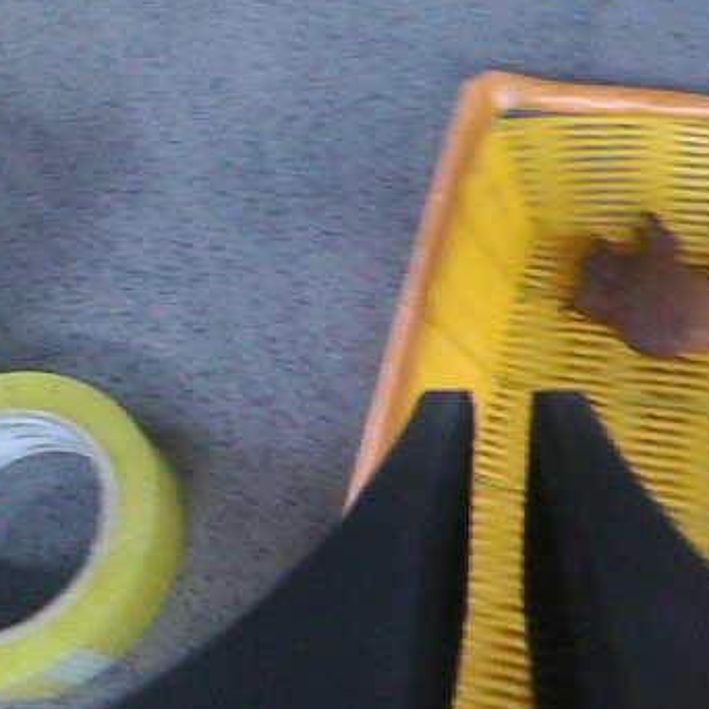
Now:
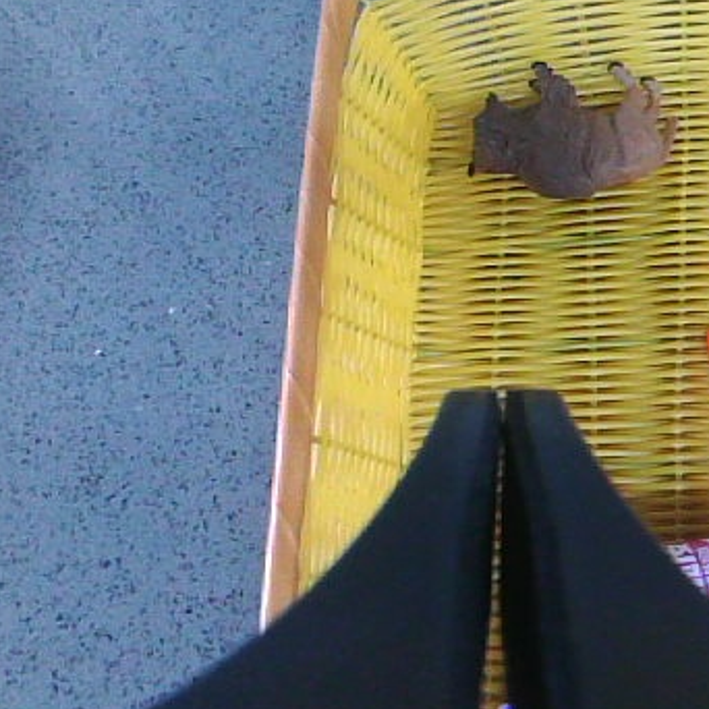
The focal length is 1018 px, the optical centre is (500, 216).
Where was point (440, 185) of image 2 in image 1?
[524, 313]
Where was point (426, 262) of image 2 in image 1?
[497, 390]
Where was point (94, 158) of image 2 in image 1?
[185, 210]
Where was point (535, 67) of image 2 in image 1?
[644, 216]
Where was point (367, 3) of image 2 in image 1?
[497, 121]
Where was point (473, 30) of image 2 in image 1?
[593, 167]
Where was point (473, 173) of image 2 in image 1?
[565, 310]
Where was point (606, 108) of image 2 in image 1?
[704, 270]
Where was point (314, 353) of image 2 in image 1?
hidden
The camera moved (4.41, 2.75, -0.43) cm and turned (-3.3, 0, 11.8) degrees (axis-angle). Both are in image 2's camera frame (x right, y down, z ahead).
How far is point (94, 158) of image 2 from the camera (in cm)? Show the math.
Same point in image 1: (185, 210)
Lens distortion: small
Without the rotation = (185, 210) rotated by (3.3, 0, -11.8) degrees = (184, 216)
Disparity in x = 184 - 94 = 90 px
Pixels from centre = 184 - 500 = -316 px
Depth = (focal length * move right - pixels from centre * move ahead) / disparity = (1018 * 4.41 - (-316) * (-0.43)) / 90 = (4489.38 - 135.88) / 90 = 4353.5 / 90 = 48.4 cm
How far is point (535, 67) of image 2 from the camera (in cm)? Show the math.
Same point in image 1: (644, 216)
Lens distortion: small
Without the rotation = (644, 216) rotated by (3.3, 0, -11.8) degrees = (635, 128)
Disparity in x = 635 - 535 = 100 px
Pixels from centre = 635 - 500 = 135 px
Depth = (focal length * move right - pixels from centre * move ahead) / disparity = (1018 * 4.41 - 135 * (-0.43)) / 100 = (4489.38 - (-58.05)) / 100 = 4547.43 / 100 = 45.5 cm
